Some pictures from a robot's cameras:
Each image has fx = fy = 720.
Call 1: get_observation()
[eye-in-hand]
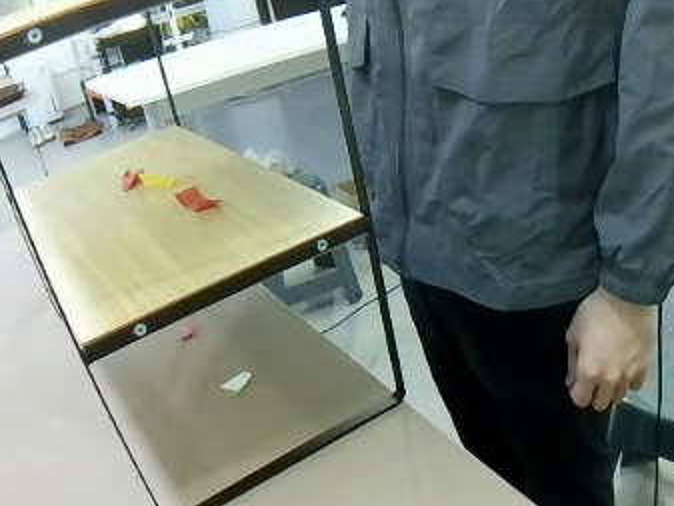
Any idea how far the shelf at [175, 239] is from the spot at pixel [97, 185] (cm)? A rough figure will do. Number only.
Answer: 20
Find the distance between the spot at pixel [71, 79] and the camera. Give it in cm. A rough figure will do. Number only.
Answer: 529
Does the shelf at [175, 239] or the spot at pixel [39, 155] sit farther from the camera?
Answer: spot at pixel [39, 155]
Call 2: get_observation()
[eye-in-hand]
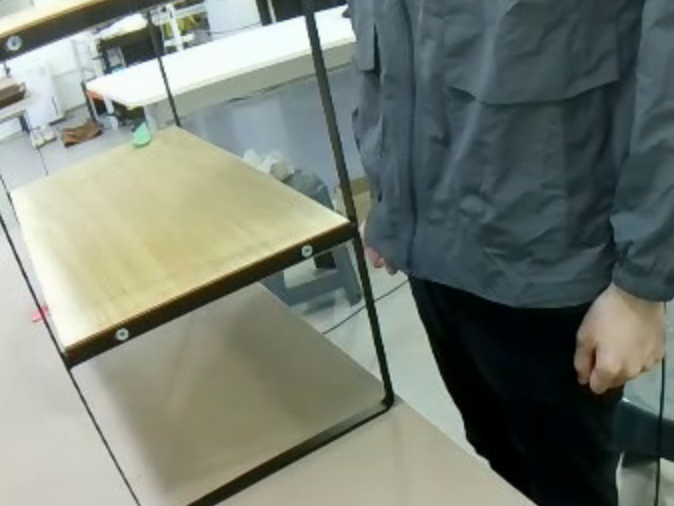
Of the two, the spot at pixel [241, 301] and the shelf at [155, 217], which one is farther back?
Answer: spot at pixel [241, 301]
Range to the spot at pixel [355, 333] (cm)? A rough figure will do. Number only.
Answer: 227
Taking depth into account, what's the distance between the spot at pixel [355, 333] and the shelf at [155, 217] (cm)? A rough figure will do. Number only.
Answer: 174
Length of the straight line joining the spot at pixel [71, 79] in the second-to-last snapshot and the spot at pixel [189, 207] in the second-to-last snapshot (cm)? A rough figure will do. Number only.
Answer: 530
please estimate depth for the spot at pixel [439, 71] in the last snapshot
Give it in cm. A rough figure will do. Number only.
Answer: 65
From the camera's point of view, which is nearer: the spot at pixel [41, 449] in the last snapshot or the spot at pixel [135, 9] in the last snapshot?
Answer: spot at pixel [135, 9] in the last snapshot
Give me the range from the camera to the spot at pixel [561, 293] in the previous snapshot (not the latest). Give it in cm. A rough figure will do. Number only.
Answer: 65
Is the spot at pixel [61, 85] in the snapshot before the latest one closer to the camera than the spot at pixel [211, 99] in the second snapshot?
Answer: No.
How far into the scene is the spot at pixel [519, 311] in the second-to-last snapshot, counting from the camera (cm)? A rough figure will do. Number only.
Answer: 71
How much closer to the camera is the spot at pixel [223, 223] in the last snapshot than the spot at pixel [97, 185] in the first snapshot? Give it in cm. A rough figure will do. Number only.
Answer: 15
